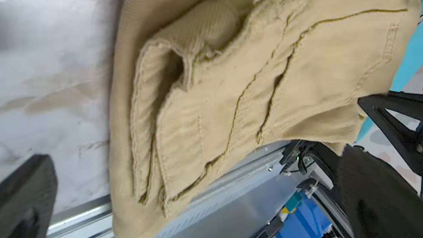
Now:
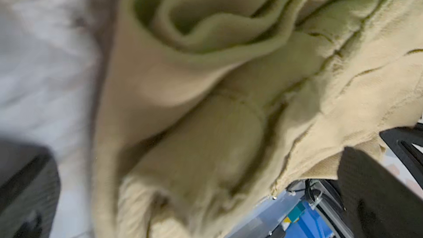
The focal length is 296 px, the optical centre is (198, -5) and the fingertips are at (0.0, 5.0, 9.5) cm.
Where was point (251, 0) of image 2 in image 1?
out of view
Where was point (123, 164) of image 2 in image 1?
[139, 42]
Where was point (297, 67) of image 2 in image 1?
out of view
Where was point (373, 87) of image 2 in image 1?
[344, 48]
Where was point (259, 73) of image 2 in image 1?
out of view
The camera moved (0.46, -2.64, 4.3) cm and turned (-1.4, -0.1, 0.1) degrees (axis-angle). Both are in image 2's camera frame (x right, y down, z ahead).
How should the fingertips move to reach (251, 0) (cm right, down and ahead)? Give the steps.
Match in image 1: out of view, so can't triangulate
Estimated depth ≈ 8.8 cm
Right of the camera = (x - centre x) · depth / focal length = (251 - 198) · 8.8 / 296 = 1.6 cm
Down from the camera = (y - centre y) · depth / focal length = (0 - (-5)) · 8.8 / 296 = 0.1 cm
From the fingertips = (right, down, depth) - fingertips = (1.6, 0.1, 8.8) - (0.0, 5.0, 9.5) = (1.6, -4.9, -0.7) cm
Between the fingers? no
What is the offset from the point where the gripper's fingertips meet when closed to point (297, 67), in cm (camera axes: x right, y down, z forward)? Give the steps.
Match in image 1: out of view, so can't triangulate
Estimated depth ≈ 9.8 cm
Right of the camera ≈ 3.3 cm
Down from the camera ≈ 2.2 cm
From the fingertips = (right, down, depth) - fingertips = (3.3, 2.2, 9.8) - (0.0, 5.0, 9.5) = (3.3, -2.8, 0.3) cm
Between the fingers? no
